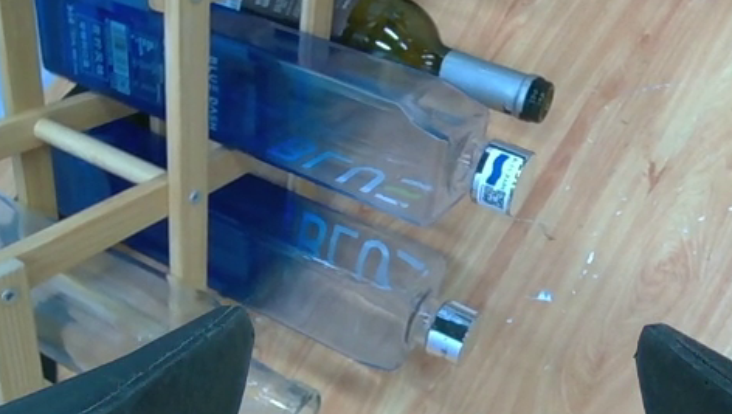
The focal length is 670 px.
Q1. please estimate depth for the surface at (618, 298)
Roughly is fine.
A1. 43 cm

Q2. Estimate the real-world distance between the surface at (110, 332) and the surface at (545, 222). Roughly is fine.
A2. 28 cm

Q3. What distance separates the surface at (545, 222) from the camera? Roughly is fine.
A3. 46 cm

Q4. Camera distance of the surface at (359, 405)? Roughly is fine.
A4. 46 cm

Q5. Checking: how far is the surface at (359, 405) from the surface at (618, 298)? Roughly is fine.
A5. 19 cm

Q6. Camera distance of the surface at (6, 64)? Roughly is fine.
A6. 39 cm

Q7. Which of the surface at (110, 332) and the surface at (484, 337) is at the greater distance from the camera?
A7. the surface at (484, 337)

Q8. From the camera, how far is the surface at (17, 337)? Roughly is fine.
A8. 29 cm

